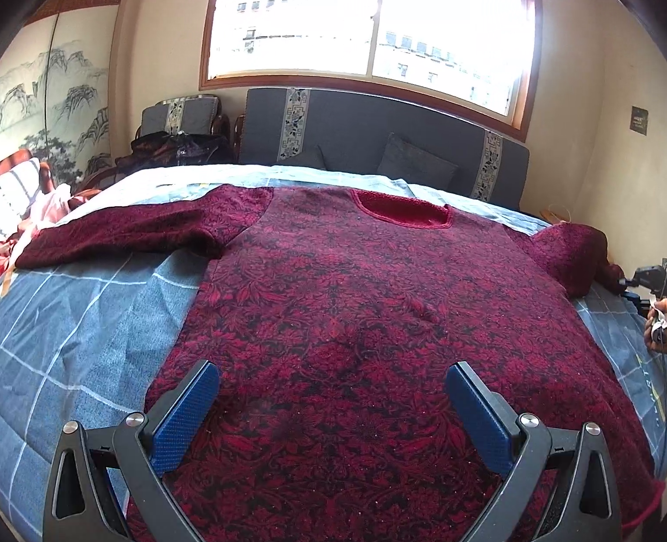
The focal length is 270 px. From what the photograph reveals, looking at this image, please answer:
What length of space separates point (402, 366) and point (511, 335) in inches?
4.50

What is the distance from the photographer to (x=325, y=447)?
115mm

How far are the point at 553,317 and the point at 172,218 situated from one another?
0.453 m

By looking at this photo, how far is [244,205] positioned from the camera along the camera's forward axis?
0.337 m

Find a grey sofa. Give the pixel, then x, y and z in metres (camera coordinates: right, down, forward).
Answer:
[373, 136], at (0.199, -0.669, 1.205)

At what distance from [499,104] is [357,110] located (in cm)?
102.6

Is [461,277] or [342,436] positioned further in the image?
[461,277]

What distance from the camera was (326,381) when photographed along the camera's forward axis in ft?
0.480

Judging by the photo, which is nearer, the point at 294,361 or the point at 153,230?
the point at 294,361

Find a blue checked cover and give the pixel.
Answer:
(69, 337)

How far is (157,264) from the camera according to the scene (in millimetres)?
239

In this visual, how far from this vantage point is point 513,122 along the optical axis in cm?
126.3

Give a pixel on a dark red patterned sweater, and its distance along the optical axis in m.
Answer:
(352,303), 0.206 m

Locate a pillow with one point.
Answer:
[12, 206]

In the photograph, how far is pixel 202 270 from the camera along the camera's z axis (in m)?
0.240

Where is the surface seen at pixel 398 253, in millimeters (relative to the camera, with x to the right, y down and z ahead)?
(74, -20, 298)

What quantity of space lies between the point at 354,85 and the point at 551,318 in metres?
1.481

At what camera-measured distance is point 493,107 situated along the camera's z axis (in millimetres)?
1279

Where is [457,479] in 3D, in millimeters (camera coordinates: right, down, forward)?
(69, 114, 103)

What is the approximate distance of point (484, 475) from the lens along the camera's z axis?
4.01 inches

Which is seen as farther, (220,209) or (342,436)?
(220,209)
